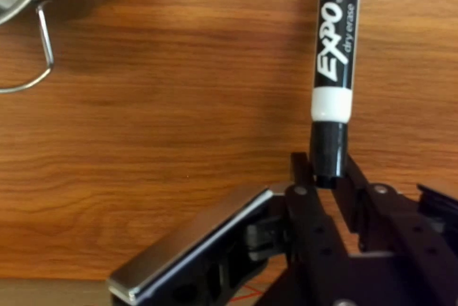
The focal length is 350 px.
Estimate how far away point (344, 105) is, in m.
0.154
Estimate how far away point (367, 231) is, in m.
0.129
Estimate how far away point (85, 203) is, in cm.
20.8
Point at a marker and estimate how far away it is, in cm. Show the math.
Location: (326, 155)
Edges: (315, 74), (353, 77)
Apparent span = sqrt((353 - 315)^2 + (77 - 74)^2) = 38 px
Physical span ≈ 1.7 cm
Depth = focal length * physical span / apparent span = 350 * 1.7 / 38 = 15.7 cm
